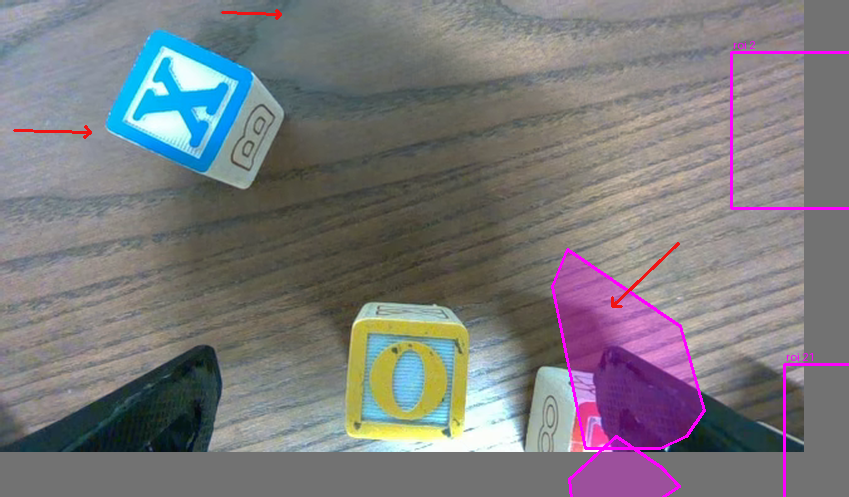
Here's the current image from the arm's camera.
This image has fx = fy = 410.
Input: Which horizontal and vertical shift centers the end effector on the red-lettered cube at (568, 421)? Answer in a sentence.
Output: Aiming the tool tip at the red-lettered cube at (568, 421) without moving forward requires 5 centimeters to the right and 2 centimeters down.
